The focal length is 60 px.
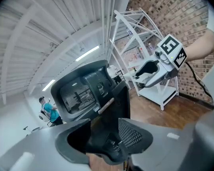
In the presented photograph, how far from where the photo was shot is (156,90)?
1.36 metres

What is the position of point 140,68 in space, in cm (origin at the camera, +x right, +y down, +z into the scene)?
(14.9, -7.9, 24.3)

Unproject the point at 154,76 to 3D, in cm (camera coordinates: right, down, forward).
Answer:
(16.3, -3.3, 17.3)

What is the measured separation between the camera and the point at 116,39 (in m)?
1.48

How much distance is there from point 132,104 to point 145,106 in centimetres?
46.7

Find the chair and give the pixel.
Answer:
[84, 93]

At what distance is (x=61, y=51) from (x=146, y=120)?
3.25m

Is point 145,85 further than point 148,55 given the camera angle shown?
No

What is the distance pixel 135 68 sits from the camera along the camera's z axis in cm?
217.7

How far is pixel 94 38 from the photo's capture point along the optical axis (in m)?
2.64

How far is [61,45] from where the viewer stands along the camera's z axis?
1.65 meters

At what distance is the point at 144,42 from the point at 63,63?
396.4cm

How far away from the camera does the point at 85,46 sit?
2.82 metres

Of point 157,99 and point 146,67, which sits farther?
point 157,99

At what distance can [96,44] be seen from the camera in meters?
3.24

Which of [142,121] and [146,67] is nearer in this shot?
[146,67]

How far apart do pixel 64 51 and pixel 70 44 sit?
38.2 cm

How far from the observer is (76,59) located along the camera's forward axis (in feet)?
8.20
